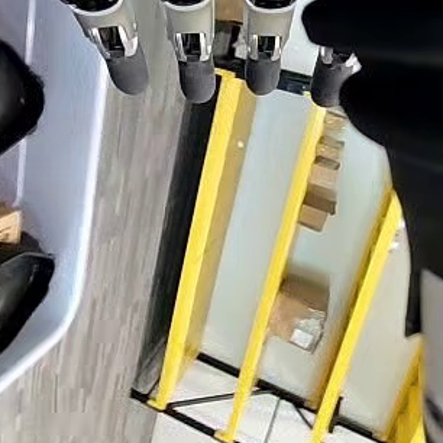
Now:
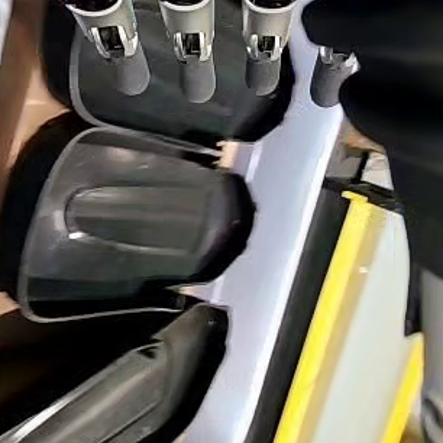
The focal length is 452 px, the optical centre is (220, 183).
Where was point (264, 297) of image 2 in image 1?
[75, 177]
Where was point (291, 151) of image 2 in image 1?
hidden
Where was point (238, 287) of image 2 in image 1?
[44, 170]
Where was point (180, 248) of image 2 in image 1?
out of view
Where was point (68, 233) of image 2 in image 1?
out of view
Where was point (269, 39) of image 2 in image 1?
on the gripper
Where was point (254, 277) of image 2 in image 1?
[60, 156]
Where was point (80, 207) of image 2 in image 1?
out of view
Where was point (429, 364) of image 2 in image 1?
on the gripper
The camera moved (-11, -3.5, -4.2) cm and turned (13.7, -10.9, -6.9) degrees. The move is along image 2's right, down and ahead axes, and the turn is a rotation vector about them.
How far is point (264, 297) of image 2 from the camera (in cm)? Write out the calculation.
Same point in image 1: (75, 177)
Lens distortion: small
With the camera's turn undone = (75, 177) rotated by (-13.7, 10.9, 6.9) degrees = (159, 273)
Parallax in x = 159 - 264 = -105 px
Pixels from centre = 159 - 220 = -61 px
Depth = (focal length * move right - pixels from centre * move ahead) / parallax = (452 * (-11) - (-61) * (-4.2)) / (-105) = (-4972 - 256.2) / (-105) = -5228.2 / (-105) = 49.8 cm
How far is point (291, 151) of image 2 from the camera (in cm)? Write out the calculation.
Same point in image 1: hidden, so can't triangulate
Depth ≈ 49.8 cm
